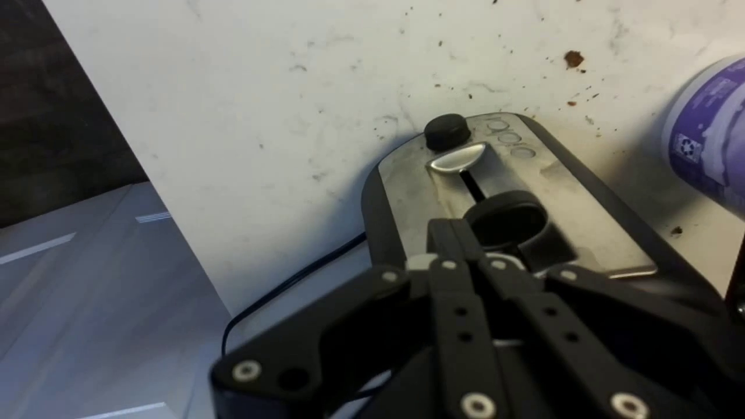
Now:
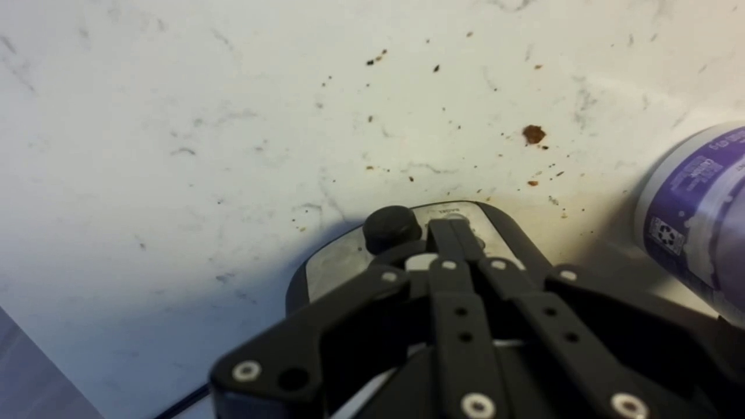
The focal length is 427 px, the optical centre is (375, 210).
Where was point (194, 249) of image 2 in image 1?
[298, 151]
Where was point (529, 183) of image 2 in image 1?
[569, 103]
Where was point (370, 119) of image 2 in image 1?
[440, 43]
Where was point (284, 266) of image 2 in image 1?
[364, 167]
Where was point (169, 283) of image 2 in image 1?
[277, 179]
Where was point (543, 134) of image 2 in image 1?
[582, 58]
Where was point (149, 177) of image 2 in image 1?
[271, 89]
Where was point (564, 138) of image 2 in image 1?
[600, 63]
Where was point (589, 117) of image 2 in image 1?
[622, 44]
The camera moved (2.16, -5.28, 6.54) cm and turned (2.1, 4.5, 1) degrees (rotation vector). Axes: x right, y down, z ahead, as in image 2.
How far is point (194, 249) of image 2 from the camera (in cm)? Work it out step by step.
Same point in image 1: (298, 151)
Lens distortion: small
With the camera's turn undone = (298, 151) rotated by (-2.1, -4.5, -1) degrees = (262, 168)
Disparity in y = 168 - 249 = -81 px
Pixels from centre = 168 - 210 = -42 px
Depth = (focal length * move down - pixels from centre * move ahead) / disparity = (427 * (-5.28) - (-42) * 6.54) / (-81) = (-2254.56 - (-274.68)) / (-81) = -1979.88 / (-81) = 24.4 cm
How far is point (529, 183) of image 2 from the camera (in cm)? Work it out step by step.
Same point in image 1: (569, 103)
Lens distortion: small
With the camera's turn undone = (569, 103) rotated by (-2.1, -4.5, -1) degrees = (527, 120)
Disparity in y = 120 - 183 = -63 px
Pixels from centre = 120 - 210 = -90 px
Depth = (focal length * move down - pixels from centre * move ahead) / disparity = (427 * (-5.28) - (-90) * 6.54) / (-63) = (-2254.56 - (-588.6)) / (-63) = -1665.96 / (-63) = 26.4 cm
